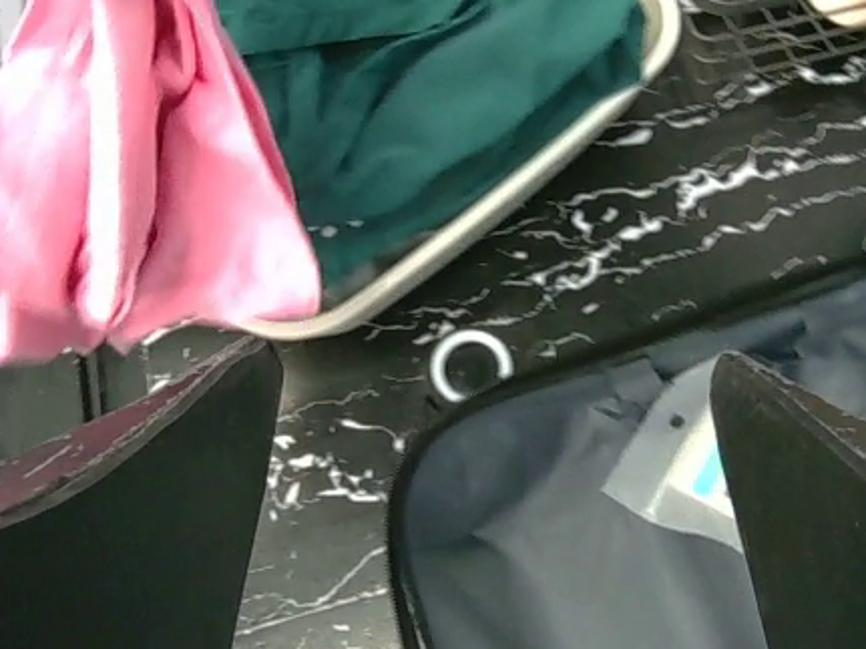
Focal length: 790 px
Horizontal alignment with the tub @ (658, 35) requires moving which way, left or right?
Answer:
To center on the tub @ (658, 35), the arm must translate right.
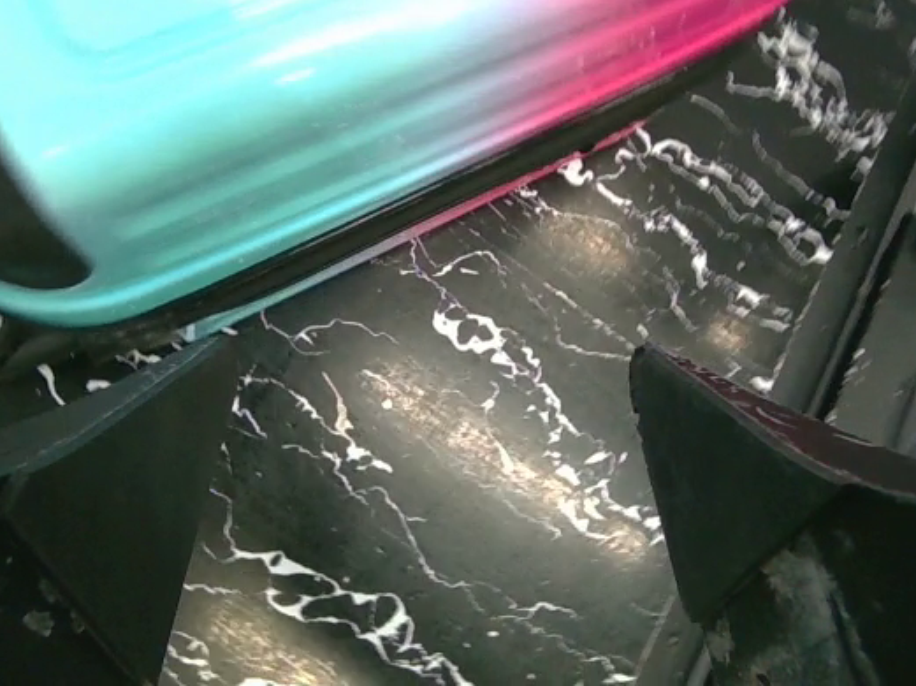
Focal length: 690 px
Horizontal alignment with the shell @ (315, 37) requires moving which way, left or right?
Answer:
To center on the shell @ (315, 37), the arm must translate left.
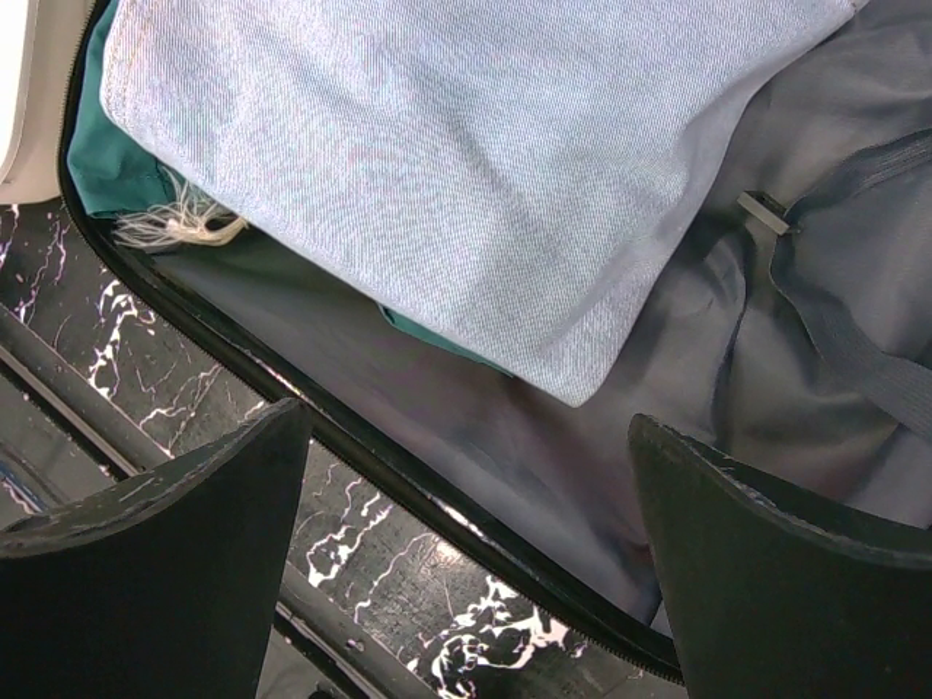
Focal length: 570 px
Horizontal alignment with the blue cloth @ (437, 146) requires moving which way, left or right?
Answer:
To center on the blue cloth @ (437, 146), the arm must translate left.
